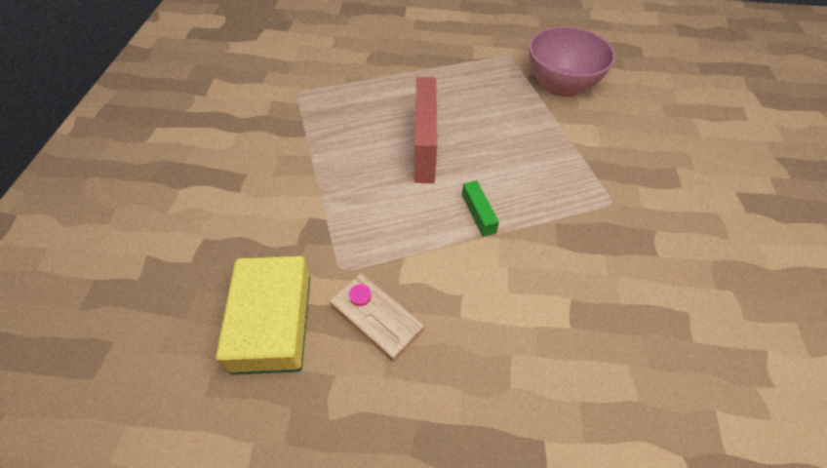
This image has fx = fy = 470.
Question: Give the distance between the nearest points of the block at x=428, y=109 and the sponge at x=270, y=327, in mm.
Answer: approx. 159 millimetres

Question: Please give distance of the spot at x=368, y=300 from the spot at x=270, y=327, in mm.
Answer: approx. 87 millimetres

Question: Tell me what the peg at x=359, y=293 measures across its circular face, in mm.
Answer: approx. 20 millimetres

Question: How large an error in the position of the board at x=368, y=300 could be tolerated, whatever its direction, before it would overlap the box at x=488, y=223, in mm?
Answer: approx. 118 millimetres

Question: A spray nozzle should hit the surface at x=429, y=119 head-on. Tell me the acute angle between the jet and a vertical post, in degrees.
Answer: approx. 0 degrees

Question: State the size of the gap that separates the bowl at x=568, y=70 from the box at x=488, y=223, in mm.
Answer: approx. 186 millimetres

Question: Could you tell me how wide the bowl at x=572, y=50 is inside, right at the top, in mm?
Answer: approx. 102 millimetres

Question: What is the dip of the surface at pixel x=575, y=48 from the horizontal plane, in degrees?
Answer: approx. 65 degrees

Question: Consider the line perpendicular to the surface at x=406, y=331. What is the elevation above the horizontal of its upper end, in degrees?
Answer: approx. 90 degrees

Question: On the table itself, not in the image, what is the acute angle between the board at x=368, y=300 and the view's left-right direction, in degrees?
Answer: approx. 42 degrees

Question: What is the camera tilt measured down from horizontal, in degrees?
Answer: approx. 54 degrees

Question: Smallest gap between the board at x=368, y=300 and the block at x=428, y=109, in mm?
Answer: approx. 134 millimetres

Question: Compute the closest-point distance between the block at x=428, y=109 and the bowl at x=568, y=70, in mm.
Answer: approx. 135 millimetres

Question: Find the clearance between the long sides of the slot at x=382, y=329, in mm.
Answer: approx. 8 millimetres

